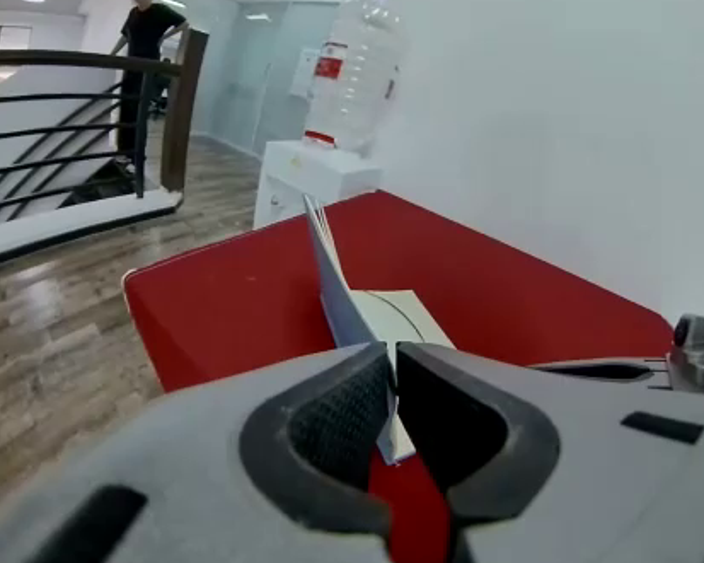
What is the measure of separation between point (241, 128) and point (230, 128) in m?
0.266

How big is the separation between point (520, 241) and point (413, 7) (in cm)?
90.1

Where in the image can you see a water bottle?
[353,65]

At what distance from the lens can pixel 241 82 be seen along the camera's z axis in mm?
3269

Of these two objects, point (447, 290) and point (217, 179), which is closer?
point (447, 290)

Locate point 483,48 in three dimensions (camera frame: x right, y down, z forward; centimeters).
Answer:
(39.4, -70.4, 51.5)

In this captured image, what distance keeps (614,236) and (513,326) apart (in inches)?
24.32

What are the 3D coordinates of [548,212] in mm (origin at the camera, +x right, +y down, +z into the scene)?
(617, -192, 650)

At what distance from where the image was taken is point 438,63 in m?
0.598

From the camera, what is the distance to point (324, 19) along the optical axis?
231.2cm

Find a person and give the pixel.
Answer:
(150, 21)

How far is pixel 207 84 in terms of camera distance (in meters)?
3.333

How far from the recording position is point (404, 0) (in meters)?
0.537

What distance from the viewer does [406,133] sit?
0.750 m

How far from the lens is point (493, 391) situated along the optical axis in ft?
0.217

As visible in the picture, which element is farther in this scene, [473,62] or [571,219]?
[571,219]

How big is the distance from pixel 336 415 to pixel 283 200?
0.758 m

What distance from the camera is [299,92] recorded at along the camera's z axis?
9.587 feet

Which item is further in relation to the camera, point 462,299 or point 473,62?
point 473,62
